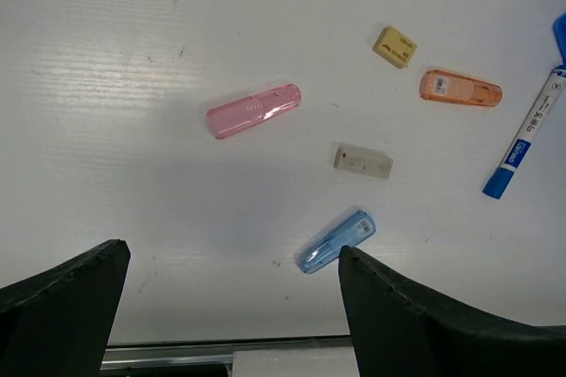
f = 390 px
To pick up the grey block seen at (363, 161), how wide is it across? Answer in a sentence.
Answer:
Edge to edge, the grey block seen at (363, 161) spans 0.9 in.
Is the tan block seen at (395, 47) small enough across to fit a 0.5 in opening? Return a boolean.
Answer:
False
As seen in the photo, which lies farther from the camera: the grey block seen at (363, 161) or the table seen at (78, 85)? Answer in a sentence.
Answer:
Of the grey block seen at (363, 161) and the table seen at (78, 85), the more distant from the viewpoint is the grey block.
How long is the tan block seen at (395, 47) please? Answer in a sentence.
Answer:
Judging from the image, the tan block seen at (395, 47) is about 1.4 in long.
Please tell me the depth of the white-blue pen seen at (526, 135) as seen from the camera. Answer in a sentence.
Answer:
The white-blue pen seen at (526, 135) lies at roughly 15.7 in from the camera.
